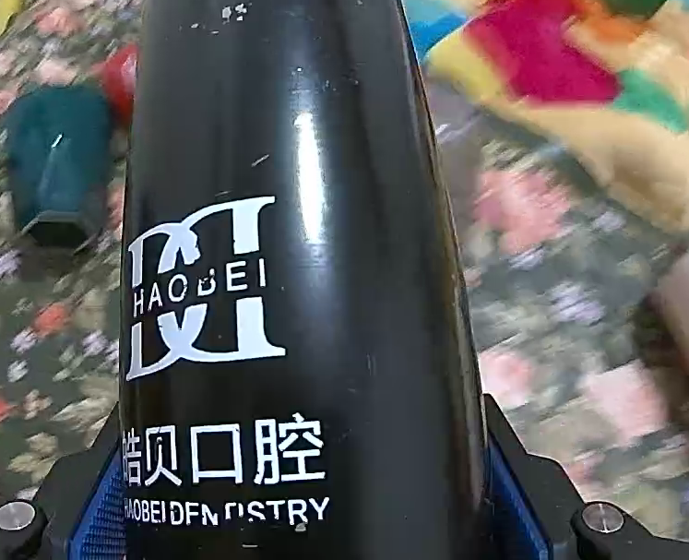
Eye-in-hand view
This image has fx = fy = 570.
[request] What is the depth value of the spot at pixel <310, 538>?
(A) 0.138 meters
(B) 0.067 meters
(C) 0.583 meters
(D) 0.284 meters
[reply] B
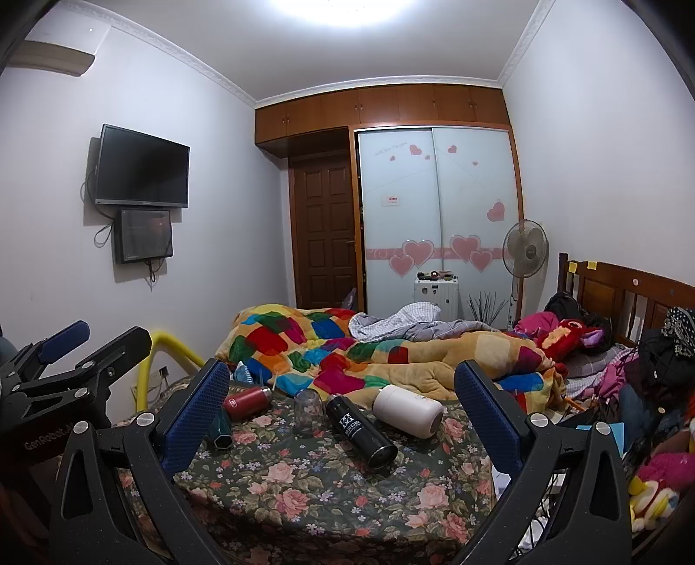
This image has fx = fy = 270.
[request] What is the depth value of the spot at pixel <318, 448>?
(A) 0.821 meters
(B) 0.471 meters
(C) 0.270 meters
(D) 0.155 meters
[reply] B
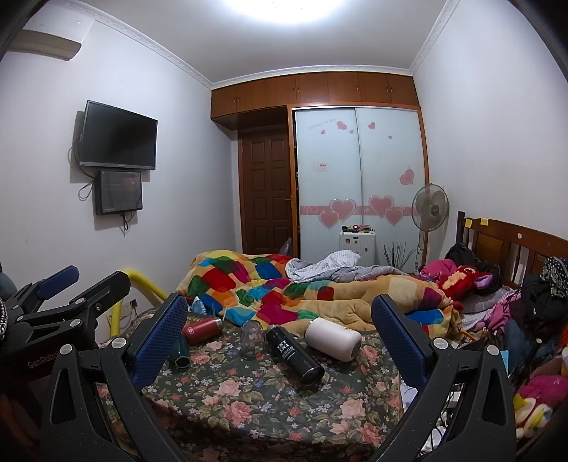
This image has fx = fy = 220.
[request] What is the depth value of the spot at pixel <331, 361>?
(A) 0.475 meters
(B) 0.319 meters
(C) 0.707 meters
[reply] A
